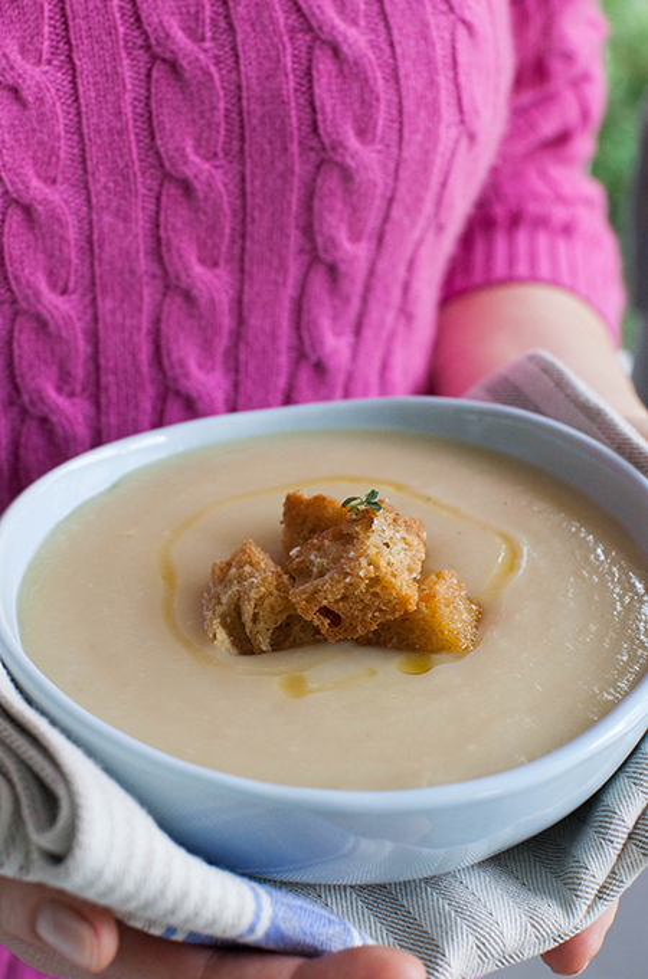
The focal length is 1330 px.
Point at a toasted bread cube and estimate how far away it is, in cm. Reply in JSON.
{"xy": [359, 572], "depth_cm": 31.3}
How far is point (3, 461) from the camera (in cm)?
43.2
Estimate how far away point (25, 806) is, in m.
0.278
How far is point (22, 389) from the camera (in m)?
0.418
